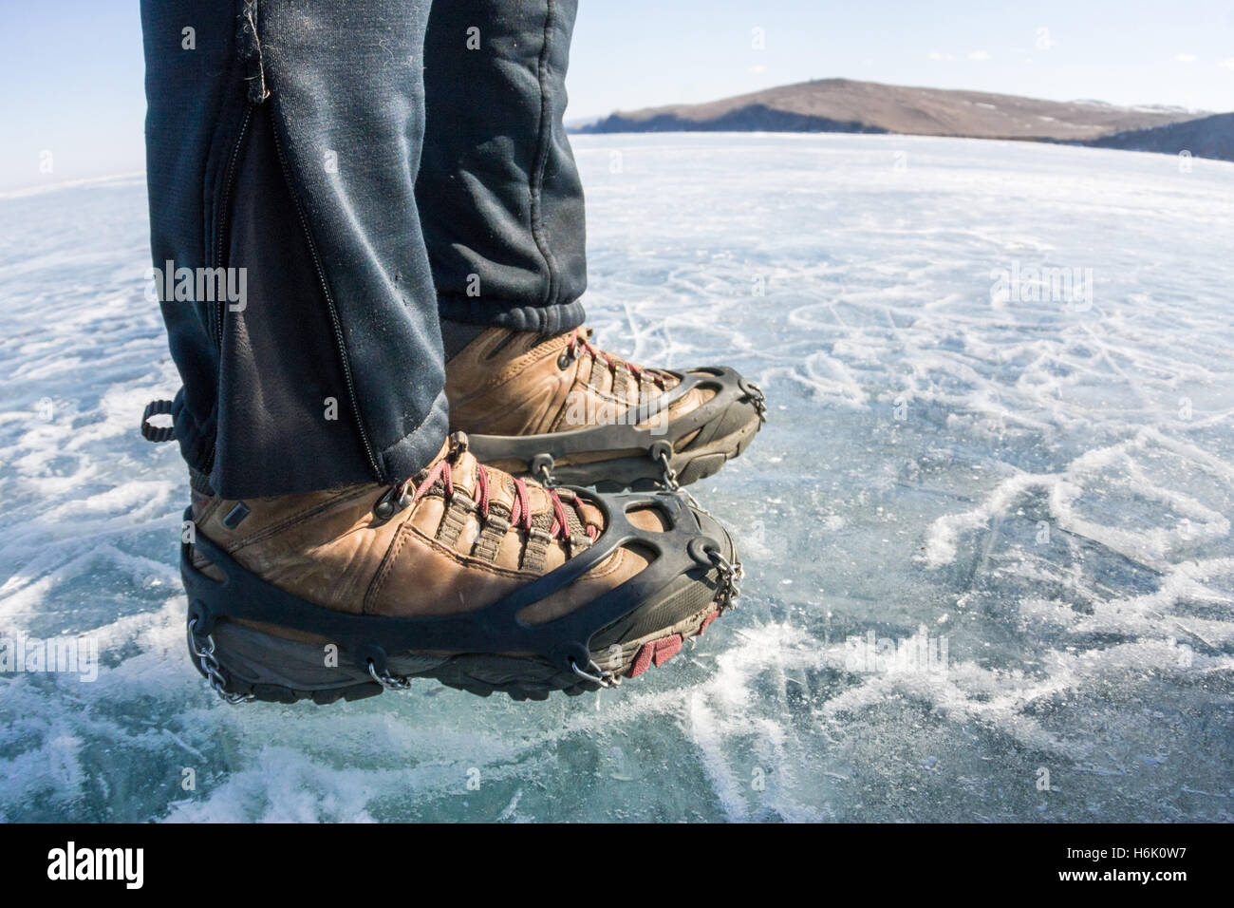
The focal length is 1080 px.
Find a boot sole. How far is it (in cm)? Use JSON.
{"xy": [461, 672], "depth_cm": 59.9}
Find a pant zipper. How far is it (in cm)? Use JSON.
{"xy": [329, 307], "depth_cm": 52.0}
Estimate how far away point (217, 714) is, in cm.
61.8
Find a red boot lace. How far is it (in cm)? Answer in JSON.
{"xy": [519, 501], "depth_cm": 63.7}
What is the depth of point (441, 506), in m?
0.606
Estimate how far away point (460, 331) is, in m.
0.763
